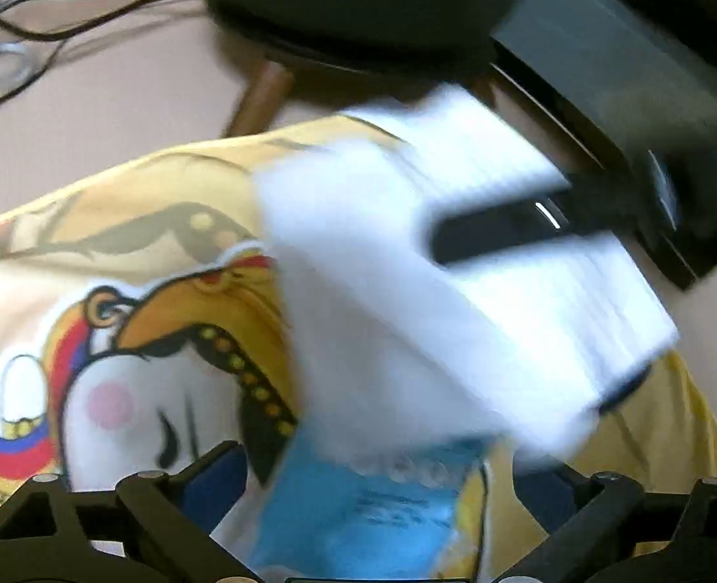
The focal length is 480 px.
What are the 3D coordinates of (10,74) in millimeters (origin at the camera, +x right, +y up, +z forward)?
(-251, 161, 257)

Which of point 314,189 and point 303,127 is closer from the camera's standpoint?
point 314,189

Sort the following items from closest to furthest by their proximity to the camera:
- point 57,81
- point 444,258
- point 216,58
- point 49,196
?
point 444,258, point 49,196, point 57,81, point 216,58

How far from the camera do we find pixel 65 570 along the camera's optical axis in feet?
0.179

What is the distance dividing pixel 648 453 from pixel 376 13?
26.1 centimetres

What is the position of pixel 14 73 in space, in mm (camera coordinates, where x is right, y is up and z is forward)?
(-248, 162, 258)

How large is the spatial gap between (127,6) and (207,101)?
10.9cm

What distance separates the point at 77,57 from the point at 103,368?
256 millimetres

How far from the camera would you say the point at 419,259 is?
0.122 metres

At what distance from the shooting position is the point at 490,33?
24.5 centimetres

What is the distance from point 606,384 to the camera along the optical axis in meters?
0.111

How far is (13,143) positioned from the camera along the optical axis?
0.230 metres

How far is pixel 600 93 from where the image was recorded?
307 mm

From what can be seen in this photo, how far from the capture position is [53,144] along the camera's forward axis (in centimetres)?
23.6

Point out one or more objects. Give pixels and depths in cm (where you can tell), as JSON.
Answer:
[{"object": "broad white sheet", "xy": [442, 305], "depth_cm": 12.2}, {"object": "blue packet", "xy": [371, 512]}]

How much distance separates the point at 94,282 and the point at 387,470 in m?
0.148

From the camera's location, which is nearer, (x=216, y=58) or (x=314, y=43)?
(x=314, y=43)

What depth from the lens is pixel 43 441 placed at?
0.494ft
